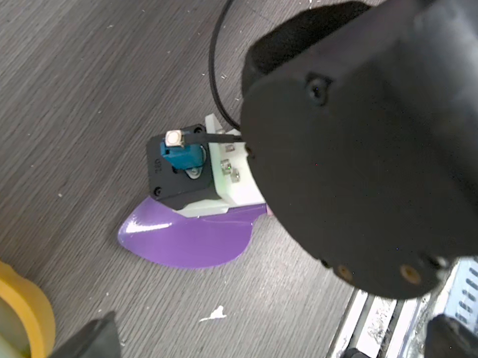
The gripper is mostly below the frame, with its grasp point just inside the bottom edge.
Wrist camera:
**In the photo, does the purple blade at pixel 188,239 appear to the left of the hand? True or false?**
true

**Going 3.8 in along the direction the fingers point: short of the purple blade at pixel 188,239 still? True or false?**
true

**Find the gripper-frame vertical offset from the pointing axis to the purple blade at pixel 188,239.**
3.2 in down

